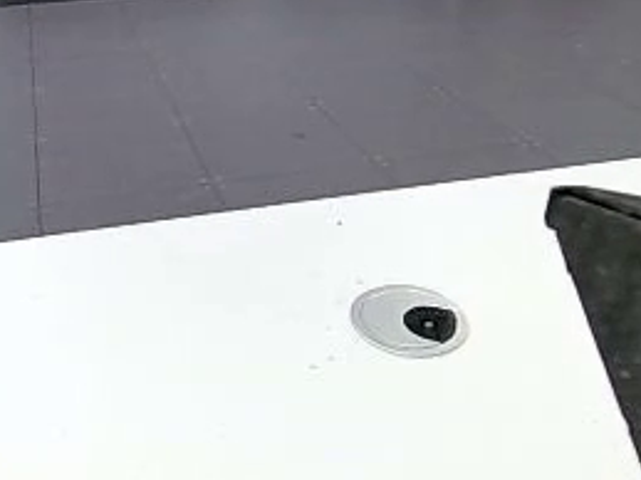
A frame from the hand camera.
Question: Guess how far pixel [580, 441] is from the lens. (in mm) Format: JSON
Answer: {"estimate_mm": 358}

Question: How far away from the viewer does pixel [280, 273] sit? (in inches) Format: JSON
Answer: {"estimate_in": 18.7}

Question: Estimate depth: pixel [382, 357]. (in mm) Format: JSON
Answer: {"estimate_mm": 406}

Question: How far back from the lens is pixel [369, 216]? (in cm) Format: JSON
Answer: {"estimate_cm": 54.3}

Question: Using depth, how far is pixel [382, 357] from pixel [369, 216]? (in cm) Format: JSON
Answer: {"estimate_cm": 15.9}

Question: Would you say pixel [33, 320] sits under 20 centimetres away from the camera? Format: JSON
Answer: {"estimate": false}

